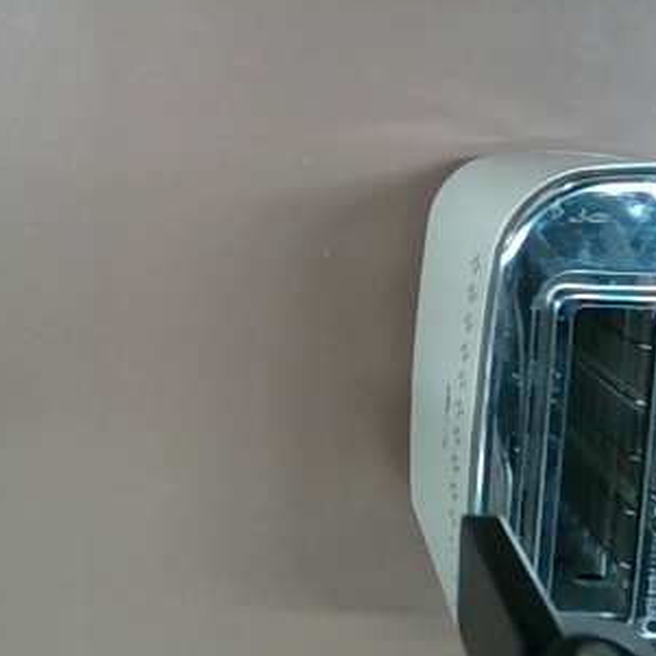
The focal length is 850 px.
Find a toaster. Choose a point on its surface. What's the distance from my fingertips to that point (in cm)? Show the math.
Where the fingertips would meet: at (218, 532), depth ≈ 16.4 cm
Toaster: at (633, 336), depth ≈ 35.6 cm
Forward = object depth − fingertip depth = 35.6 − 16.4 = 19.2 cm
Right of the fingertips ≈ 16.3 cm
Down from the fingertips ≈ -1.3 cm
Total distance = √(forward² + right² + down²) = √(19.2² + 16.3² + (-1.3)²) = 25.2 cm
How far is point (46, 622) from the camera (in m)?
0.549
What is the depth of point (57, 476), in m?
0.537
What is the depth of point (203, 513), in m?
0.540
